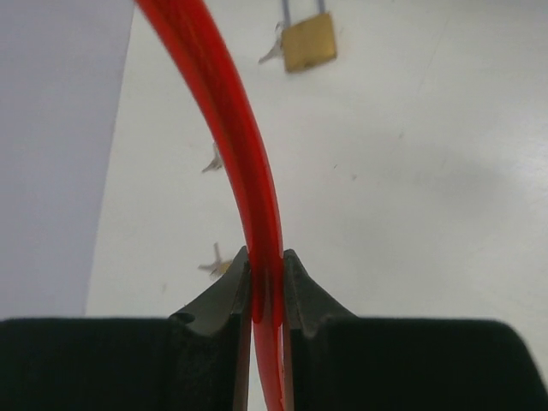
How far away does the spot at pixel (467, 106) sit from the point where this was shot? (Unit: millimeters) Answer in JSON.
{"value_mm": 289}
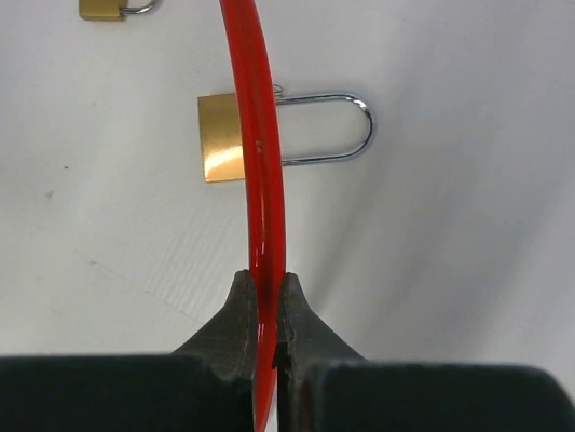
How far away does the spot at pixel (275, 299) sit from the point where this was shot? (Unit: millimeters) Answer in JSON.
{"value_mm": 114}
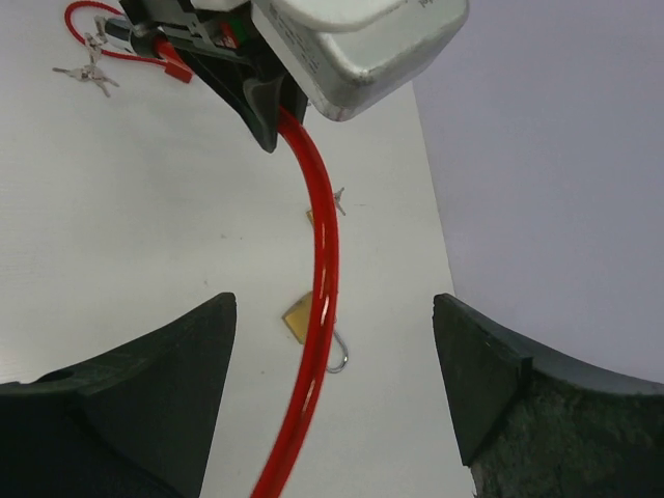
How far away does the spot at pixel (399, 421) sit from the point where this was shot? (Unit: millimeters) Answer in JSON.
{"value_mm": 604}
